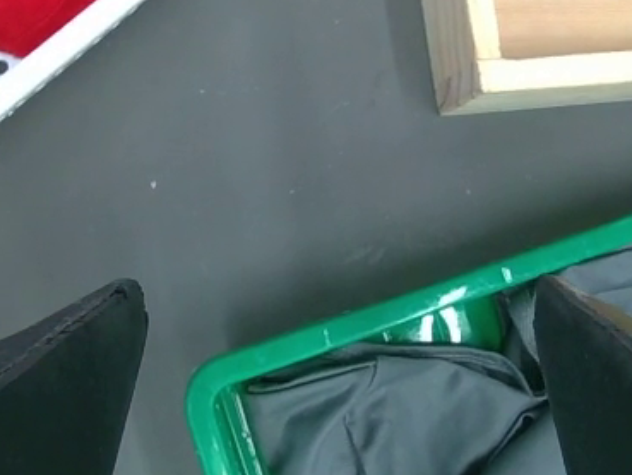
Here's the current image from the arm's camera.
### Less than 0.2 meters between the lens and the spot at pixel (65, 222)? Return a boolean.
false

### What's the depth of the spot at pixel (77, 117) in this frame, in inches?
12.4 inches

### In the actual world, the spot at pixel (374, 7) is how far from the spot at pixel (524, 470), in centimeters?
24.4 centimeters

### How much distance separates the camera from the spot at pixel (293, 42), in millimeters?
340 millimeters

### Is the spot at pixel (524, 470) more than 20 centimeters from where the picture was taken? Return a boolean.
true

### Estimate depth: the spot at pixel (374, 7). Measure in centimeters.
35.0 centimeters

